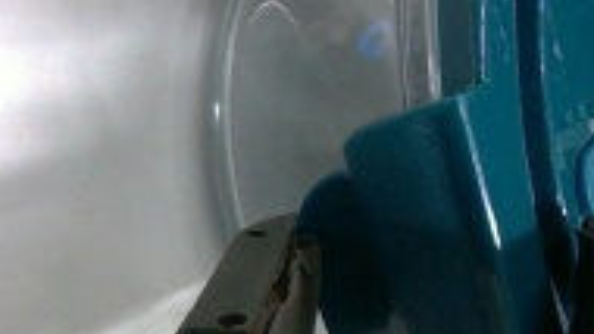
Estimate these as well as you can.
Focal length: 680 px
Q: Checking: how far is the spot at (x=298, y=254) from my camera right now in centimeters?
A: 9.7 centimetres
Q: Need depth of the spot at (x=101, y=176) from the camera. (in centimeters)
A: 11.7 centimetres
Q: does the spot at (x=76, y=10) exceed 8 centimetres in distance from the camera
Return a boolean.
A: true
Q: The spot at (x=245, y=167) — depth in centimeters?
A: 13.5 centimetres
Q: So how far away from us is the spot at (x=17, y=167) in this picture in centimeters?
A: 10.6 centimetres
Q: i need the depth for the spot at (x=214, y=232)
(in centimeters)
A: 12.9 centimetres
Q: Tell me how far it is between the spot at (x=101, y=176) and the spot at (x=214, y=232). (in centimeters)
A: 2.3 centimetres
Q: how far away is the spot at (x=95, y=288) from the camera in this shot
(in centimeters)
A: 11.3 centimetres
